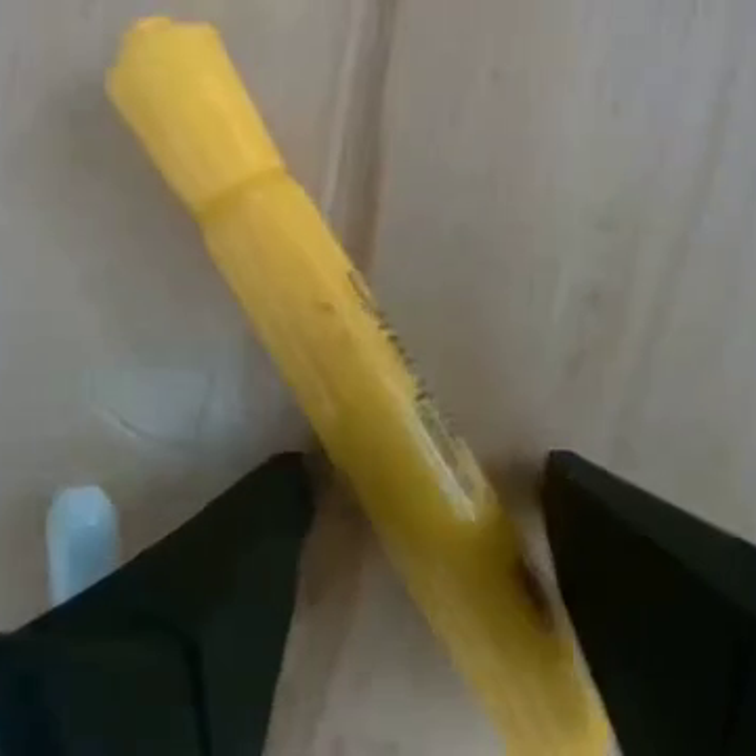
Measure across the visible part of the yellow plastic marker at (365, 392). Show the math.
Physical size ≈ 1.5 cm
Opposite edges: (311, 425), (408, 367)
Apparent size = sqrt((408 - 311)^2 + (425 - 367)^2) = 113 px
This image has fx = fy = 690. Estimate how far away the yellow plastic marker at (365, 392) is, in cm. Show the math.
Distance = focal length * physical size / apparent size = 690 * 1.5 / 113 = 9.2 cm
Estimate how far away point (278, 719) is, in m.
0.098
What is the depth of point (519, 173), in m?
0.100
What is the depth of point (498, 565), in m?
0.088
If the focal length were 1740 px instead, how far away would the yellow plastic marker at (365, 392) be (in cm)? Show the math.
Distance = focal length * physical size / apparent size = 1740 * 1.5 / 113 = 23.1 cm
